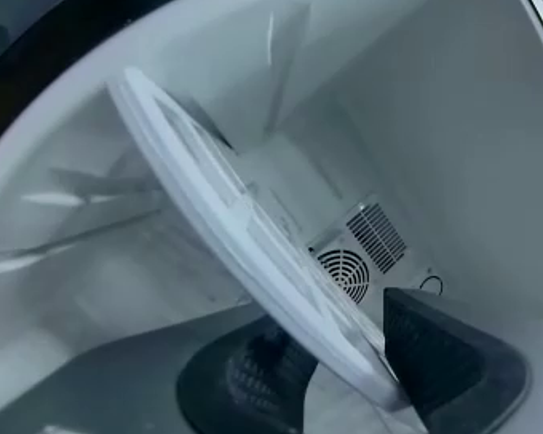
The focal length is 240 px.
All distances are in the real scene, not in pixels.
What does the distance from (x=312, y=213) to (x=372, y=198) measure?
72 millimetres

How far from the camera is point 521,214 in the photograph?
11.5cm

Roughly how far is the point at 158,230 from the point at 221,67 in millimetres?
204

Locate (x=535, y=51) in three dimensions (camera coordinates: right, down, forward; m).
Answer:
(0.116, -0.075, 0.050)

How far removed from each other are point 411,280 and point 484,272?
0.310ft

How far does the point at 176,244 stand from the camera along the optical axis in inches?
9.59

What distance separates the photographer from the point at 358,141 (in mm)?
238

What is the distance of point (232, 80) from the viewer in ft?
0.26

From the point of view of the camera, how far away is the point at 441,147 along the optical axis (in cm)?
14.9

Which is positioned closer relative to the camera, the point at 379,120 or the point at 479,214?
the point at 479,214

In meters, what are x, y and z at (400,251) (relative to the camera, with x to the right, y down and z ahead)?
(0.153, 0.046, 0.266)

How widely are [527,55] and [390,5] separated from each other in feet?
0.24

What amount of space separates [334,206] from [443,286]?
20.4 cm

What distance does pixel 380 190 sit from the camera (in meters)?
0.25

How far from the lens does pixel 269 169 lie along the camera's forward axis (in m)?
0.24

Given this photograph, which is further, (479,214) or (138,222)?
(138,222)

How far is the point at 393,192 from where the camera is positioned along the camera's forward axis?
0.821 feet

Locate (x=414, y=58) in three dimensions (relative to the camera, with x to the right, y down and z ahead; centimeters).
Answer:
(8.8, -10.4, 11.7)

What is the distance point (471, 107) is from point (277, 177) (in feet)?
0.59

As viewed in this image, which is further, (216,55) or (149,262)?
(149,262)

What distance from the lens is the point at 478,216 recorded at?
158 millimetres
